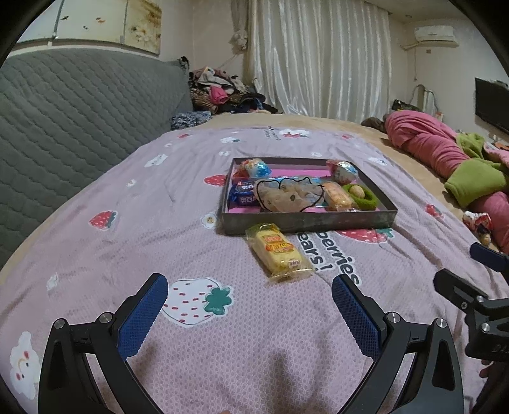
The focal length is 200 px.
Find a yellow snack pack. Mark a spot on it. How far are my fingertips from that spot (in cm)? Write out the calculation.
Where the fingertips would meet: at (251, 269), depth ≈ 13.1 cm
Yellow snack pack: at (278, 251), depth ≈ 22.2 cm
Ahead = object depth - fingertip depth = 22.2 - 13.1 = 9.1 cm
Right of the fingertips ≈ 3.1 cm
Down from the fingertips ≈ 0.4 cm
Distance = sqrt(ahead^2 + right^2 + down^2) = sqrt(9.1^2 + 3.1^2 + 0.4^2) = 9.6 cm
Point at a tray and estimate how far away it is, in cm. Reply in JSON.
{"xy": [305, 221], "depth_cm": 28.2}
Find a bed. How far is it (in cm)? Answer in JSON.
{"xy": [127, 242], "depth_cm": 24.9}
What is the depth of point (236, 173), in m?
0.403
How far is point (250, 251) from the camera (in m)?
0.253
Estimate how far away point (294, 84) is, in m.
2.037
